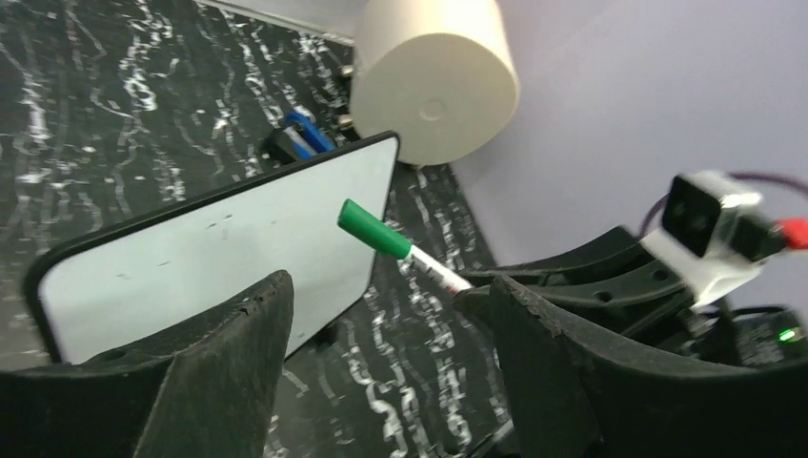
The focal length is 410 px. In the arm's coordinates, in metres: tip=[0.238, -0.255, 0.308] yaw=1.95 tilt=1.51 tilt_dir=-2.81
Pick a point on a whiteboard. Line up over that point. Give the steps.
Whiteboard: at (125, 281)
Where the gripper would land: (168, 416)
Offset right in the image ≈ -0.073 m
Offset up in the image ≈ 0.027 m
Image right, in the arm's axes = (cos(yaw), sin(yaw)) = (cos(1.95), sin(1.95)) = (-0.370, 0.929)
Image up, in the arm's axes = (-sin(yaw), cos(yaw)) = (-0.929, -0.370)
Move = offset right × image right + offset up × image up = -0.073 × (-0.370, 0.929) + 0.027 × (-0.929, -0.370) = (0.002, -0.078) m
New position = tip + move = (0.238, -0.255) + (0.002, -0.078) = (0.240, -0.333) m
Length of the move = √(0.002² + (-0.078)²) = 0.078 m
Lined up to begin with (within 0.02 m)? 0.078 ≥ 0.02, so no
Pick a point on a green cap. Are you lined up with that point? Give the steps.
Green cap: at (357, 221)
Where the gripper would land: (168, 416)
Offset right in the image ≈ 0.003 m
Offset up in the image ≈ 0.044 m
Image right, in the arm's axes = (cos(yaw), sin(yaw)) = (cos(1.95), sin(1.95)) = (-0.370, 0.929)
Image up, in the arm's axes = (-sin(yaw), cos(yaw)) = (-0.929, -0.370)
Move = offset right × image right + offset up × image up = 0.003 × (-0.370, 0.929) + 0.044 × (-0.929, -0.370) = (-0.042, -0.013) m
New position = tip + move = (0.238, -0.255) + (-0.042, -0.013) = (0.196, -0.268) m
Length of the move = √((-0.042)² + (-0.013)²) = 0.044 m
Lined up (within 0.02 m)? 0.044 ≥ 0.02, so no
